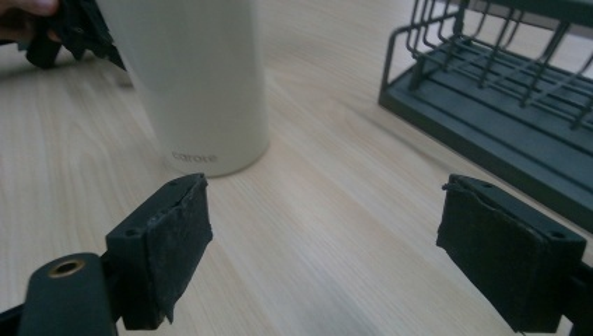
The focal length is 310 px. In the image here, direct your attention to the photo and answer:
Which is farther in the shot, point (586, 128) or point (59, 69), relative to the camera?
point (59, 69)

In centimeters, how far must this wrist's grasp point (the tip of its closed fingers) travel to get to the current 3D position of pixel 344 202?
7.8

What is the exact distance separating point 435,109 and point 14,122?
0.339m

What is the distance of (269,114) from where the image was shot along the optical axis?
25.6cm

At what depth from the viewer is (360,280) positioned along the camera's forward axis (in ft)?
0.495

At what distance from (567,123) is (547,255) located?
18.8 cm

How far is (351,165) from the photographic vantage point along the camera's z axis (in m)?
0.209

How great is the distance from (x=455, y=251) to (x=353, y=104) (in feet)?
0.629

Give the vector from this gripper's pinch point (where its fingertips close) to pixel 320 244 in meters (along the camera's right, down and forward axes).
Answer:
(0.005, 0.035, 0.054)

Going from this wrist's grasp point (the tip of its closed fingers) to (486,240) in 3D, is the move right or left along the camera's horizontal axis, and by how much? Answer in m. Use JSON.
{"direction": "right", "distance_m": 0.040}

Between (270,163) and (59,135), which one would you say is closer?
(270,163)

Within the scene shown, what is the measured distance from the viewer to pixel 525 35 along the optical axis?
0.378 metres

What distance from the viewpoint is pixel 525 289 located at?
0.067m

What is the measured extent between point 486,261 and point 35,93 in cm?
37.0

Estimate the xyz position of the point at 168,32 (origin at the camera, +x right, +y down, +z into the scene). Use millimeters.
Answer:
(-58, -61, 137)

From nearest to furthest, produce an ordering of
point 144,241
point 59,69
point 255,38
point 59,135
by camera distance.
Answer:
point 144,241 < point 255,38 < point 59,135 < point 59,69

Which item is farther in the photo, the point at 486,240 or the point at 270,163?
the point at 270,163

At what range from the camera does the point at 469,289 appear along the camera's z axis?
0.147m

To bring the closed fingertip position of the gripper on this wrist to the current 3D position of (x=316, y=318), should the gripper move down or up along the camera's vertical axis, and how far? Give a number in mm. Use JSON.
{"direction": "down", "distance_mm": 62}

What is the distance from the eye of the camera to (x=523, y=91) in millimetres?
222

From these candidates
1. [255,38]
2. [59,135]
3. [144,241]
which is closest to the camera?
[144,241]

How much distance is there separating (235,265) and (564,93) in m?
0.257

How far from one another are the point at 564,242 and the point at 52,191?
250 mm

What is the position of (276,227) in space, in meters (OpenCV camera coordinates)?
(-0.011, 0.034, 0.174)

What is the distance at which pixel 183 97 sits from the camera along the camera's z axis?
0.529 feet

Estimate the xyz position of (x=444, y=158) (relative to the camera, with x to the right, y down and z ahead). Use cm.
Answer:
(10.4, -0.6, 21.3)

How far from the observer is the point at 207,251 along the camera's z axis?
16.3cm
